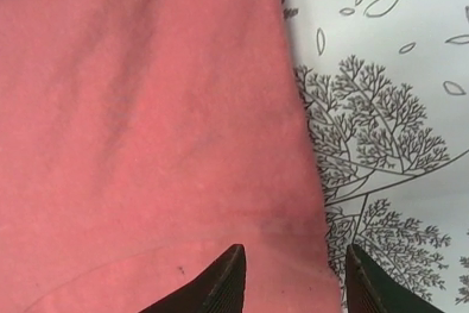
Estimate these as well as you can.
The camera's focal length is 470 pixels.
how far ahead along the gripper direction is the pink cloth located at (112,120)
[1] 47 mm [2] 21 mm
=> [1]
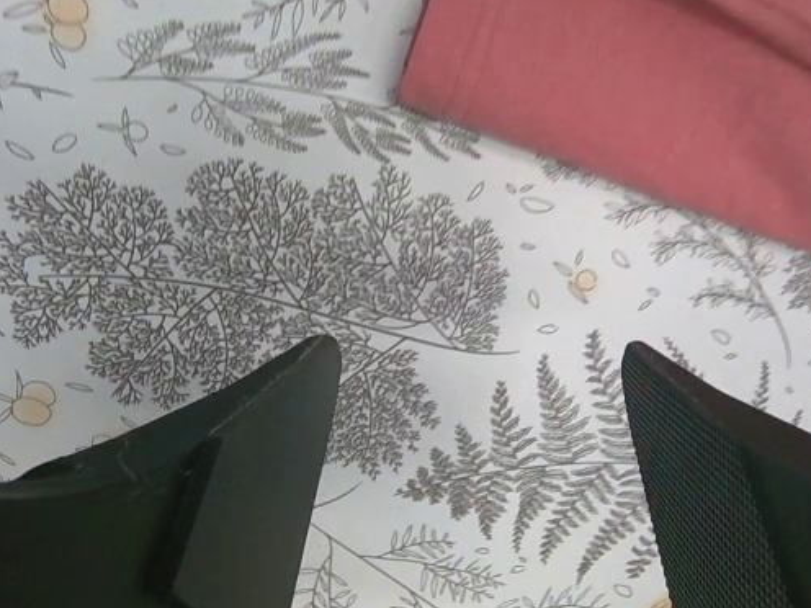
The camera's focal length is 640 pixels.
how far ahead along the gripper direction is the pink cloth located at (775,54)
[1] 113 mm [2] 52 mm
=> [1]
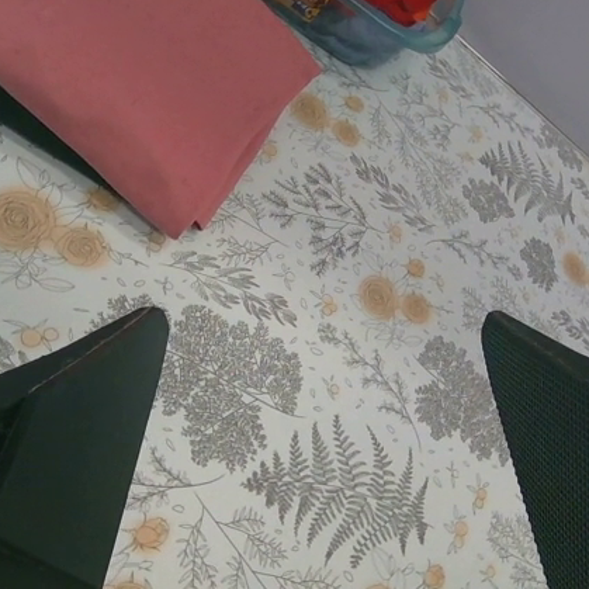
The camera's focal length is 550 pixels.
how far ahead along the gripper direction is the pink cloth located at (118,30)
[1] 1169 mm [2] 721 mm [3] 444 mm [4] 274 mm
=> [4]
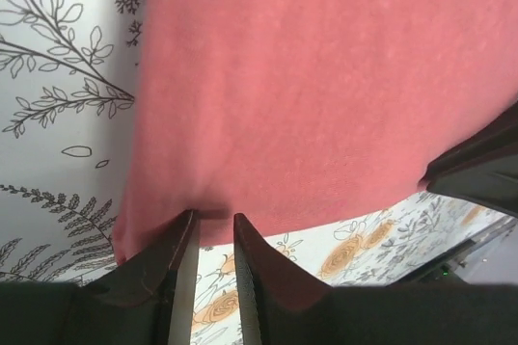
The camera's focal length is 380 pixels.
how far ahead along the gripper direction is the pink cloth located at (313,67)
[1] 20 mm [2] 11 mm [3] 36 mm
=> [3]
